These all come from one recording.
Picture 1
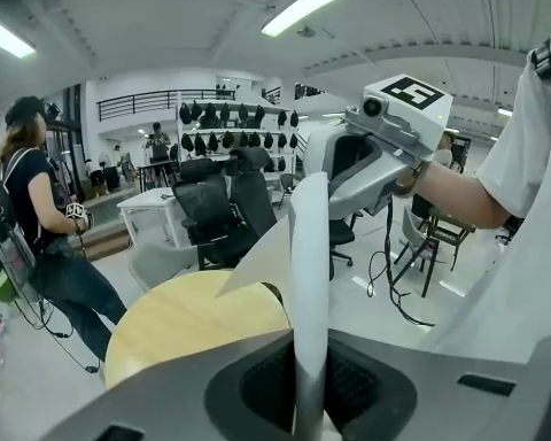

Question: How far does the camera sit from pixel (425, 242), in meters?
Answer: Pixel (425, 242) sits about 1.08 meters away.

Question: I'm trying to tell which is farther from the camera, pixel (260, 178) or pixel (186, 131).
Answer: Pixel (186, 131) lies farther out.

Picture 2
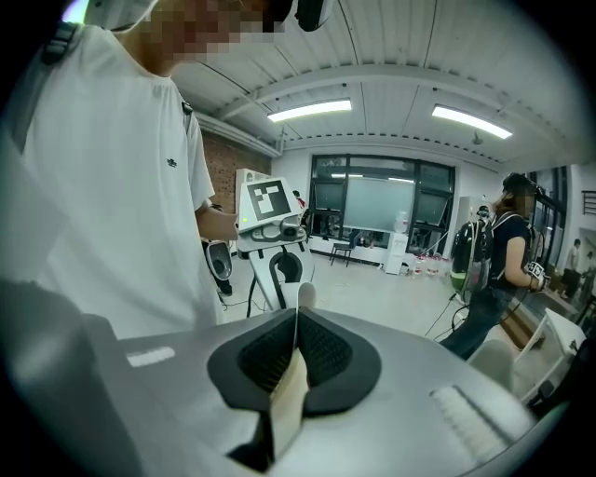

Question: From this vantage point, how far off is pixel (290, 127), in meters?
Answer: It's about 2.48 meters away.

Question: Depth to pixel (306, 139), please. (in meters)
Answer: The camera is 3.00 meters from pixel (306, 139).

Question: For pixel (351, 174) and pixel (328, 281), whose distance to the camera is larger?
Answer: pixel (351, 174)

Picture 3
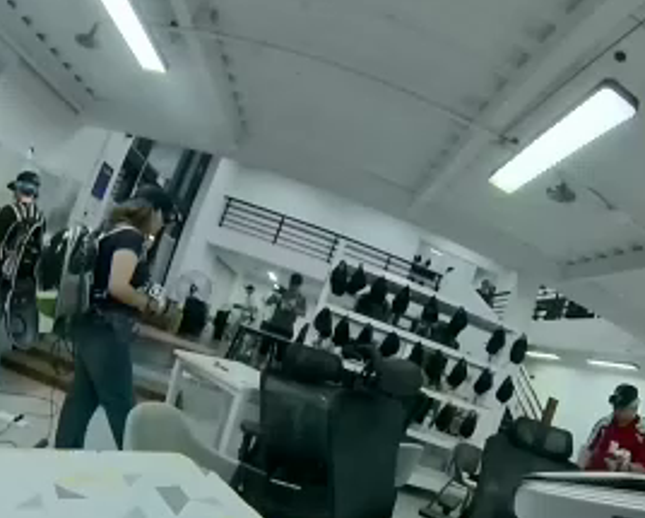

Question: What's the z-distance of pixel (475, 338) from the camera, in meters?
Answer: I'd say 3.36 meters.

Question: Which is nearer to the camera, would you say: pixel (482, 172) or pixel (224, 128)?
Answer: Pixel (482, 172) is nearer.

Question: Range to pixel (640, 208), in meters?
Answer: The depth is 2.38 meters.

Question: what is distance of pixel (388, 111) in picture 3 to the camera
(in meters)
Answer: The depth is 2.83 meters.

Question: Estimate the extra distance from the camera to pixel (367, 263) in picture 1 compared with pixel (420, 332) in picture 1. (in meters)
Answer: About 0.87 meters.

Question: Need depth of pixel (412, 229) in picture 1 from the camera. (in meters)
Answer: It's about 1.17 meters away.

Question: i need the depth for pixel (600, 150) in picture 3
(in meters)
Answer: Close to 2.16 meters.

